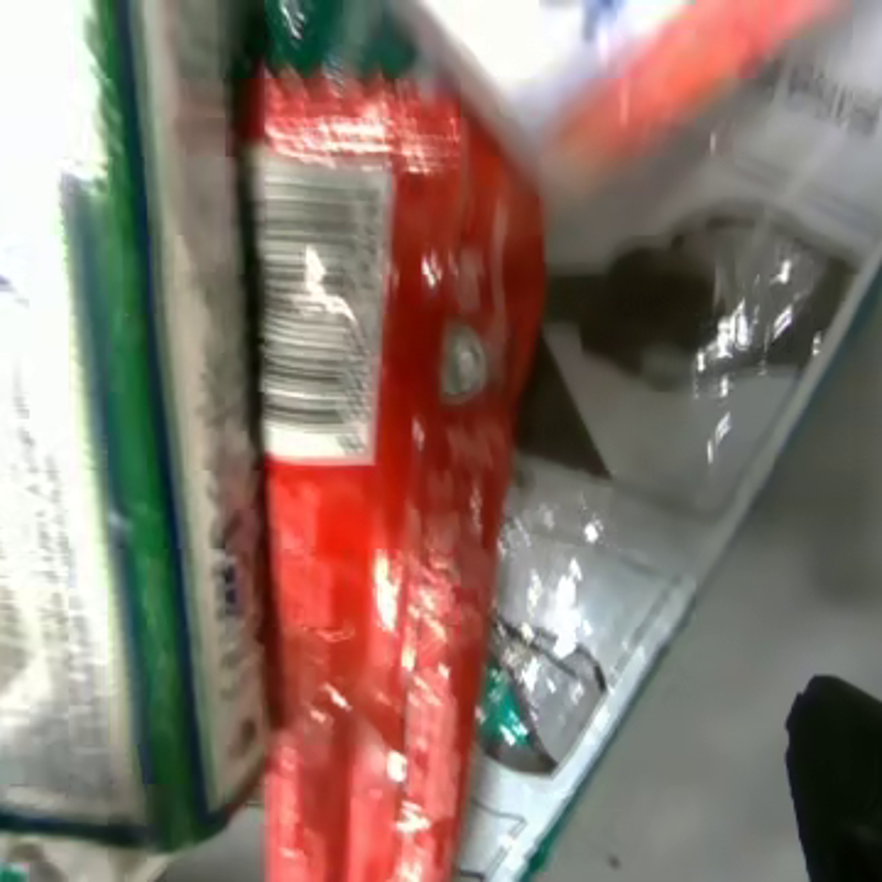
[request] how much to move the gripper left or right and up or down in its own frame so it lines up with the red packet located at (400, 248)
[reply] It's 0.003 m right and 0.055 m up.
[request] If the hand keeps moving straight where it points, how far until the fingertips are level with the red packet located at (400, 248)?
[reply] Around 0.008 m forward.
